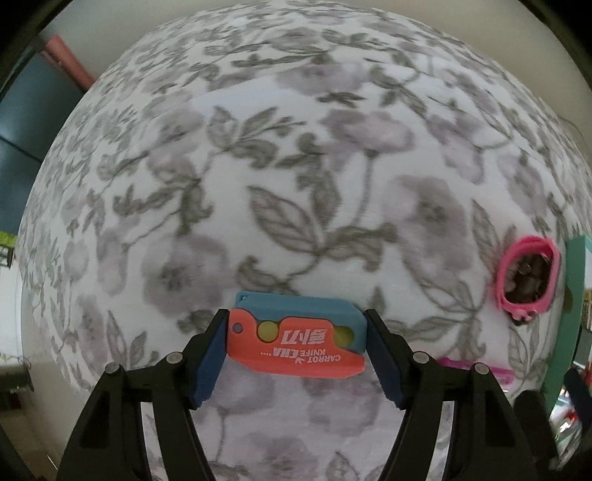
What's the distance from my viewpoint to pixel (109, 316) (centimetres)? 13.2 cm
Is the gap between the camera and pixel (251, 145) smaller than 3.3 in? No
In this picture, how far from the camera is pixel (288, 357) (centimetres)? 9.8 cm
